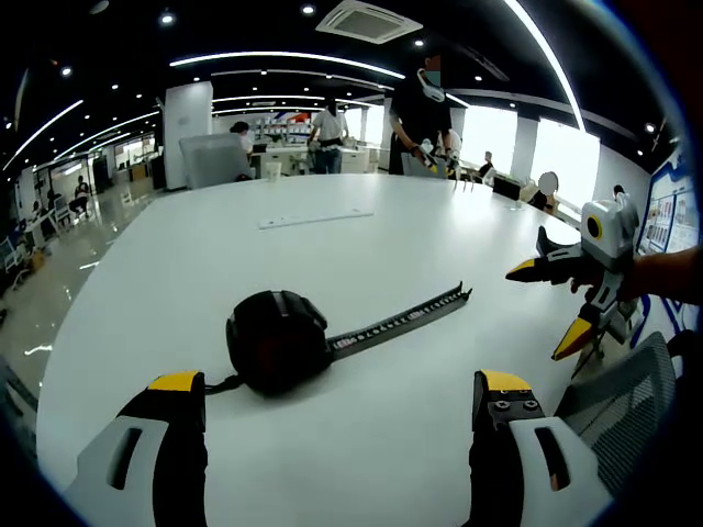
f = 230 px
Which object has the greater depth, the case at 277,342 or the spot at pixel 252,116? the spot at pixel 252,116
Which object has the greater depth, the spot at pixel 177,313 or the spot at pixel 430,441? the spot at pixel 177,313
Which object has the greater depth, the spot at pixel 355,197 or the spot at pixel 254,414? the spot at pixel 355,197
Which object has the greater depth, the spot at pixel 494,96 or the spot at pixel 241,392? the spot at pixel 494,96
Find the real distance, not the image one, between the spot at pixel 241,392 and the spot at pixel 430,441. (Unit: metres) 0.175 metres
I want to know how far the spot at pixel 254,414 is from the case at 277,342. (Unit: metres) 0.079 metres
